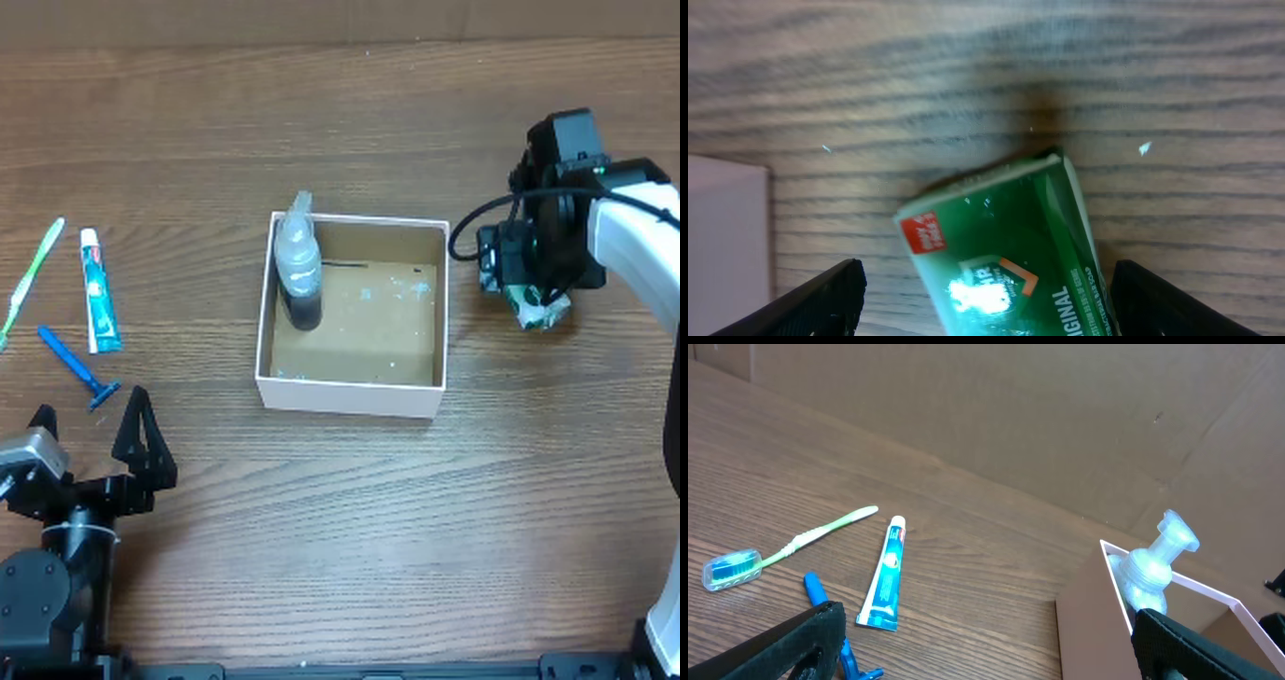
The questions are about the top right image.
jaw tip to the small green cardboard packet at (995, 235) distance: 0.8 in
